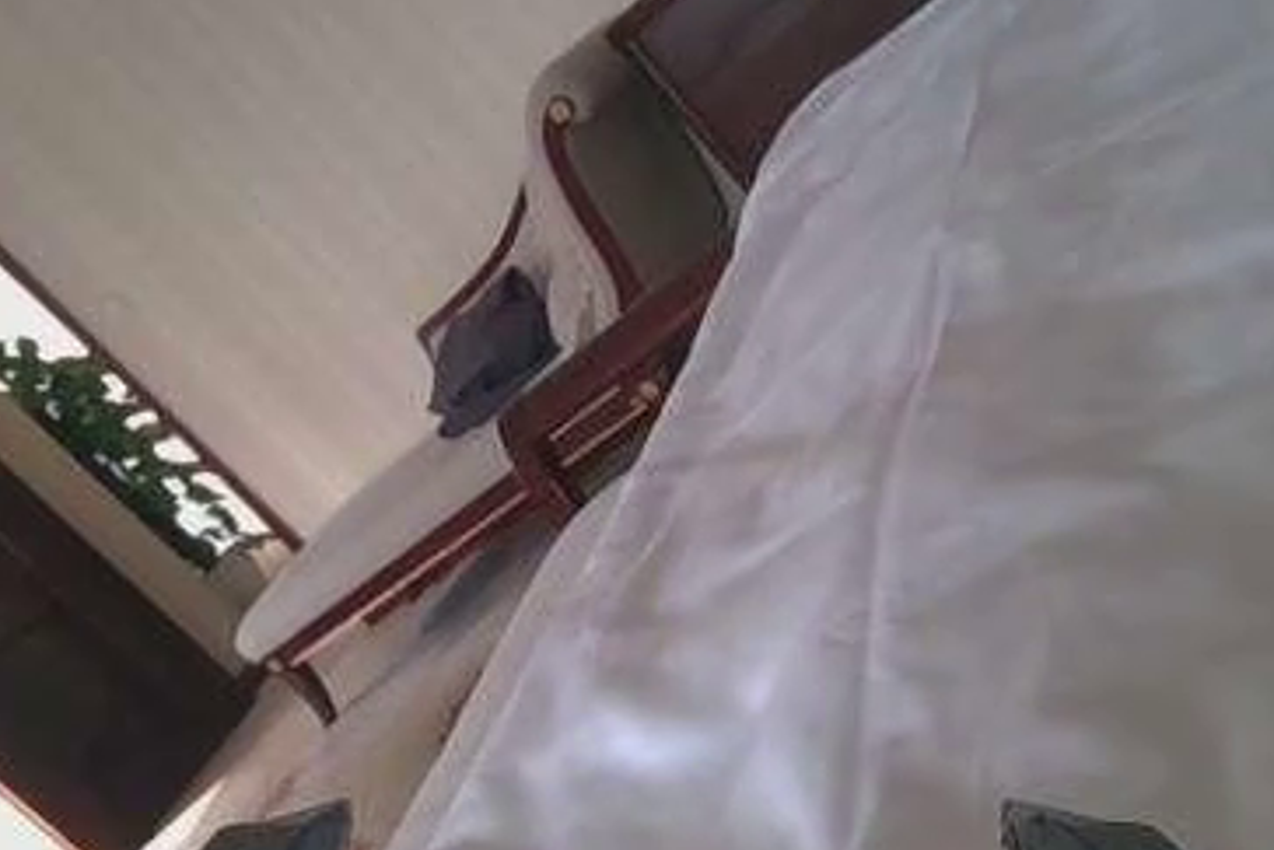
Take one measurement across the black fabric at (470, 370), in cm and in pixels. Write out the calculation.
Real size ≈ 41.1 cm
Opposite edges: (431, 410), (542, 299)
Apparent size = sqrt((542 - 431)^2 + (410 - 299)^2) = 157 px
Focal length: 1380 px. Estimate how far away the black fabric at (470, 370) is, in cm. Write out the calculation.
Distance from the camera = focal length * real size / apparent size = 1380 * 41.1 / 157 = 361.3 cm
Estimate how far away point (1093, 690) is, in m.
0.355
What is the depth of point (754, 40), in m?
2.903
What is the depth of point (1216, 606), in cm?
34.9
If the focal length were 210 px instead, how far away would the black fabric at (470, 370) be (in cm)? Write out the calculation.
Distance from the camera = focal length * real size / apparent size = 210 * 41.1 / 157 = 55.0 cm
